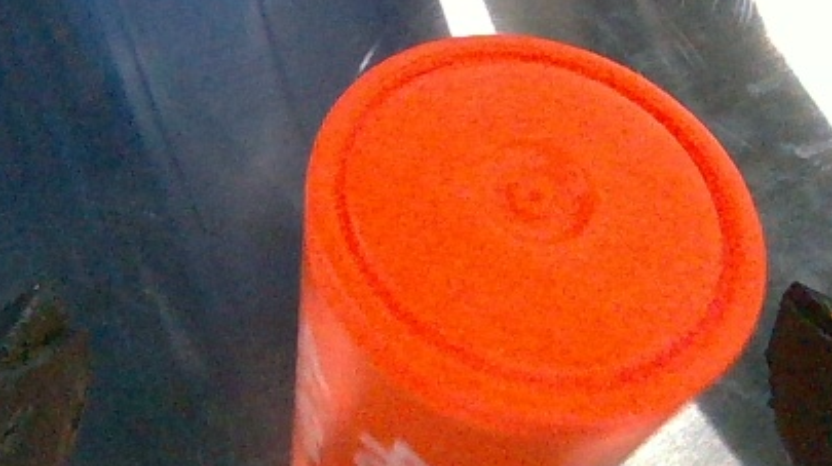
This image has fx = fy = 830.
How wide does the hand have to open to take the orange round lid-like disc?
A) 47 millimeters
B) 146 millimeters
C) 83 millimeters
A
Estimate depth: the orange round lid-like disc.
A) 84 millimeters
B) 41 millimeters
A
